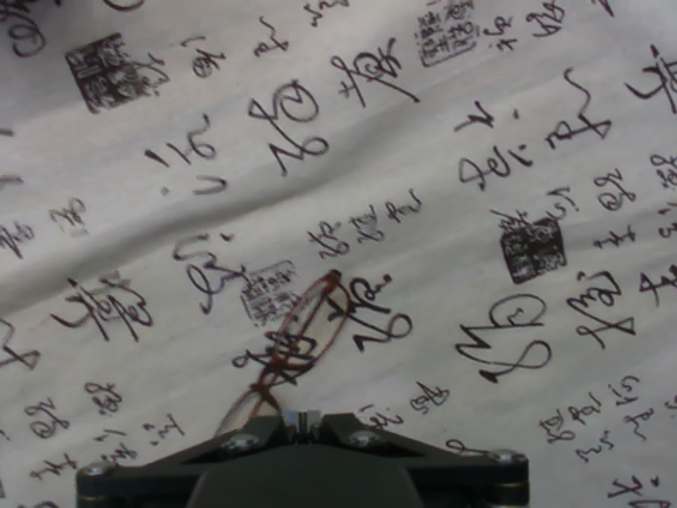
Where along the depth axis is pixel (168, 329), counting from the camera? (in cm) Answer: The camera depth at pixel (168, 329) is 32.2 cm.
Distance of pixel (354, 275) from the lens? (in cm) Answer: From the viewpoint of this photo, pixel (354, 275) is 32.7 cm away.
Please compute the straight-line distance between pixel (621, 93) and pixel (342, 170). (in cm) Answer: distance from pixel (621, 93) to pixel (342, 170) is roughly 14.8 cm
